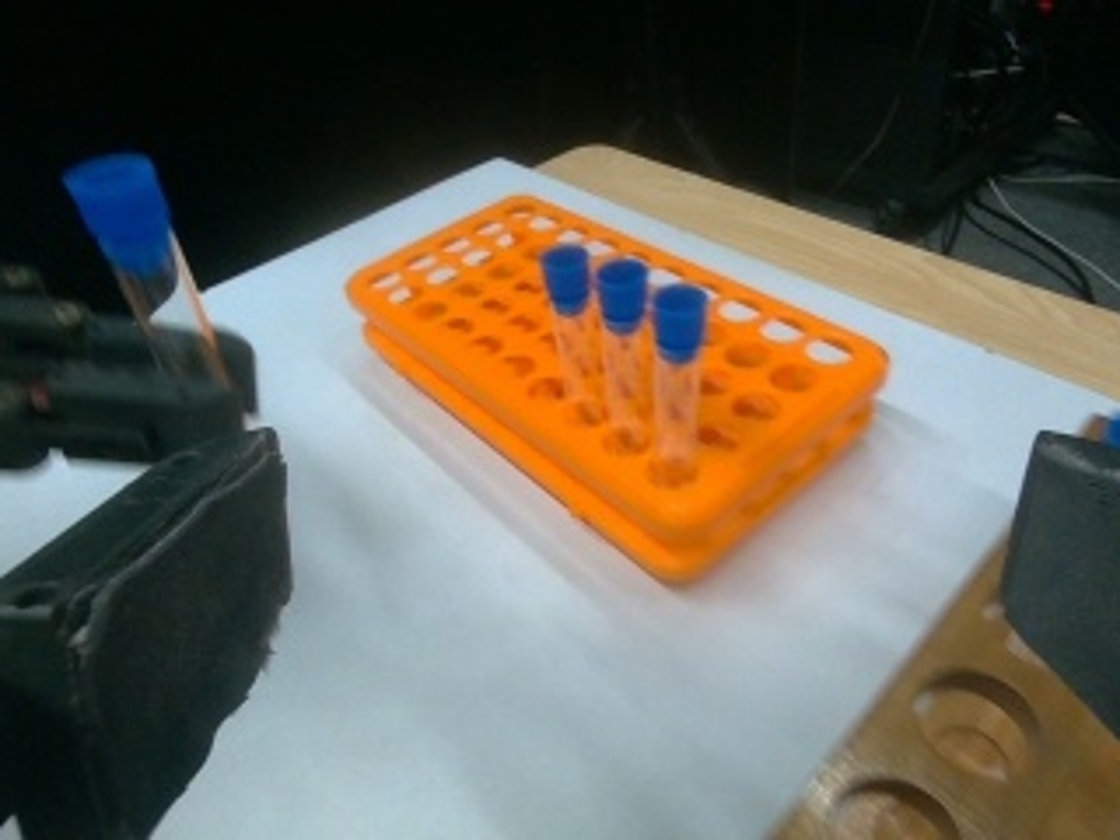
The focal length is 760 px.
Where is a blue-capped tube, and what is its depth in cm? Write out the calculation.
Location: (110, 183)
Edges: (103, 158), (181, 376)
Size in pixels = sqrt((181 - 103)^2 + (376 - 158)^2) = 232 px
Actual size ≈ 4.7 cm
Depth = focal length * actual size / size in pixels = 760 * 4.7 / 232 = 15.4 cm
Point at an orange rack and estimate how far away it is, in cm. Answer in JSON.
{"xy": [449, 299], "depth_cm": 36.6}
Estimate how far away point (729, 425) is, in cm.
27.5
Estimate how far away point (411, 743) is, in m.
0.251
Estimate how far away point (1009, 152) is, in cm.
176.3
